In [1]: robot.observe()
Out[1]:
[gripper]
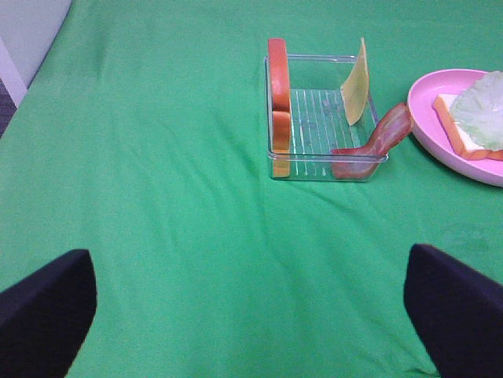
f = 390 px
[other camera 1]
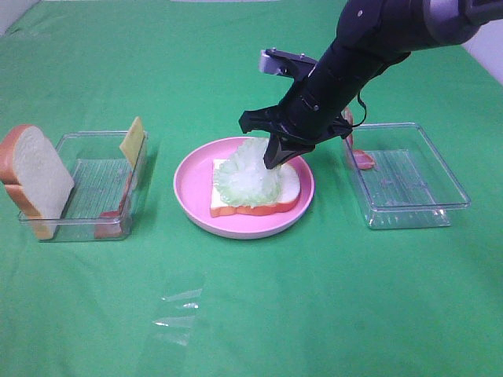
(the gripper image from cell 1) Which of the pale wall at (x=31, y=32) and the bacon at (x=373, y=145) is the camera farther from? the pale wall
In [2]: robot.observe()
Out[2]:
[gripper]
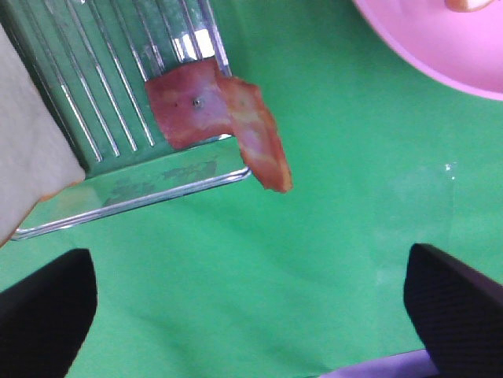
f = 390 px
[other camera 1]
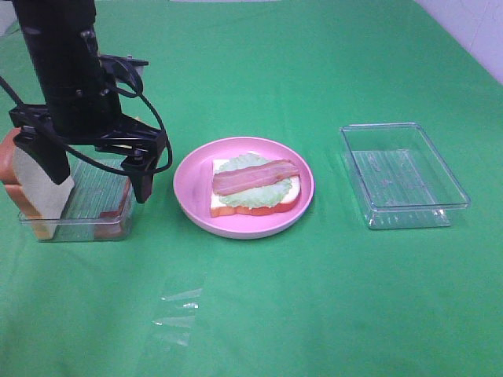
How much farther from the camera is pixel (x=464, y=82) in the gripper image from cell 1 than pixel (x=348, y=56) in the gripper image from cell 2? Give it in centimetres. 36.6 centimetres
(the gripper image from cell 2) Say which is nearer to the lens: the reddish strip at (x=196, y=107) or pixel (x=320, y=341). the reddish strip at (x=196, y=107)
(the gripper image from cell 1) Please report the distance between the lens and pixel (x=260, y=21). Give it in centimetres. 69.0 centimetres
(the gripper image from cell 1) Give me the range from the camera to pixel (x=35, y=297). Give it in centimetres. 8.9 centimetres
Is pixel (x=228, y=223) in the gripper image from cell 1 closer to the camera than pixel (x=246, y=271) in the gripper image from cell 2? no
